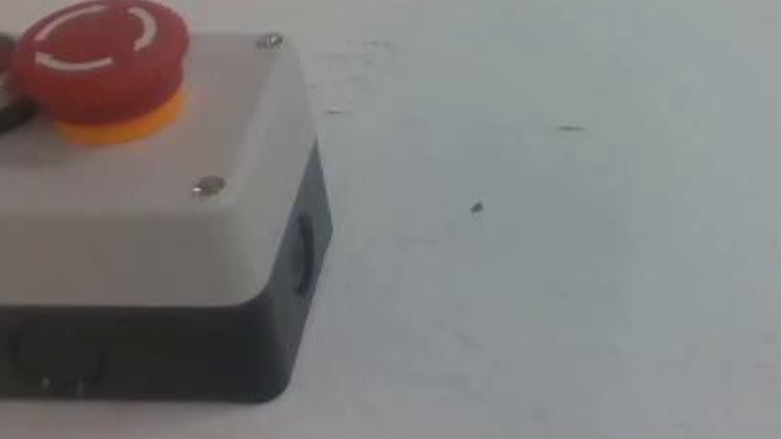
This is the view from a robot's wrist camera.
Input: Does the dark red button located at <99, 60> surpass 2 cm in width?
A) Yes
B) No
Output: A)
Input: Quick one: depth of the dark red button located at <99, 60>?
A) 25.5 cm
B) 38.1 cm
Output: A)
